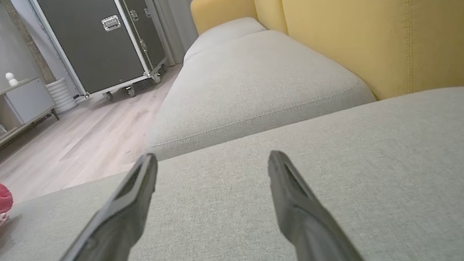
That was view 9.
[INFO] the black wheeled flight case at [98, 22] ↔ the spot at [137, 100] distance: 0.74 m.
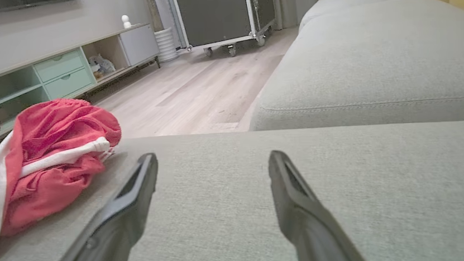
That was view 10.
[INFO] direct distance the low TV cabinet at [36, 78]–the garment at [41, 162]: 1.97 m.
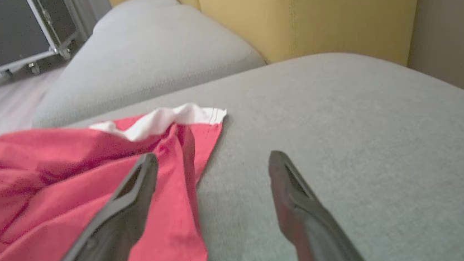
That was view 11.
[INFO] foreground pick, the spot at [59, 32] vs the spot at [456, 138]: The spot at [456, 138].
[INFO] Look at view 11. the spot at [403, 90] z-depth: 0.31 m.
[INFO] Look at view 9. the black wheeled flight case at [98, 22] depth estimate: 2.34 m.
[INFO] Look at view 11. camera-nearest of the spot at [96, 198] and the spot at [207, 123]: The spot at [96, 198].
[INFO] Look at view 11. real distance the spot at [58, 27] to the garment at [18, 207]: 2.81 m.
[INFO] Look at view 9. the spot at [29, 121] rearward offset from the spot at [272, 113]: 1.76 m.
